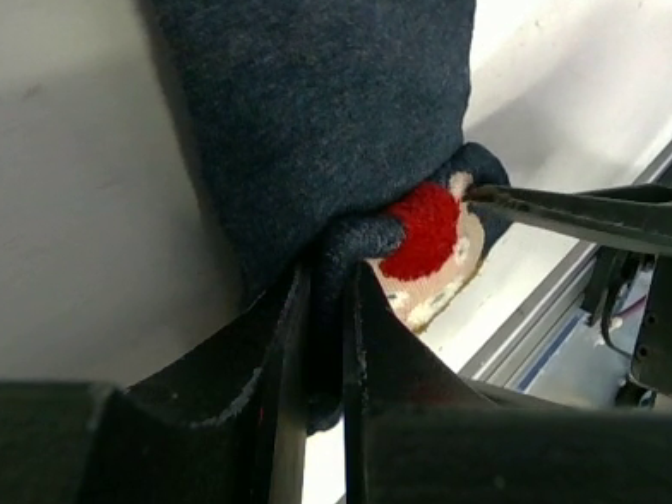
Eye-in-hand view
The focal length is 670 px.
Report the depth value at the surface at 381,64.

13.5 cm.

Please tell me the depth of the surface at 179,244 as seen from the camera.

12.5 cm.

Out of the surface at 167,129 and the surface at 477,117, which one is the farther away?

The surface at 477,117.

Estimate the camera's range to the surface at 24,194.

9.5 cm.

